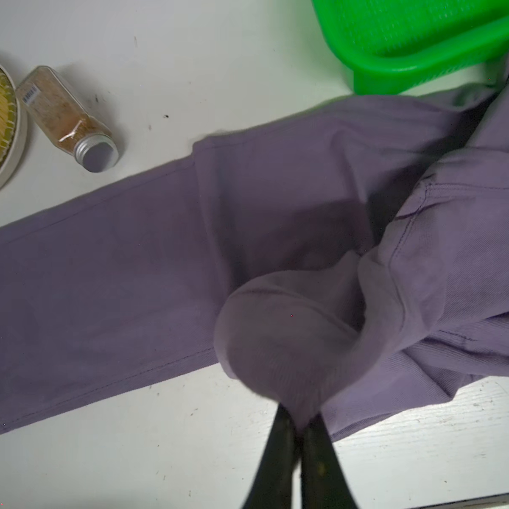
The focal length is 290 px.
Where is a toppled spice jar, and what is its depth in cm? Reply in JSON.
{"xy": [77, 133], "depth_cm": 31.0}
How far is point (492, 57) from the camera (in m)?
0.313
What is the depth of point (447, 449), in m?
0.284
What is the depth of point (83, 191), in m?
0.351
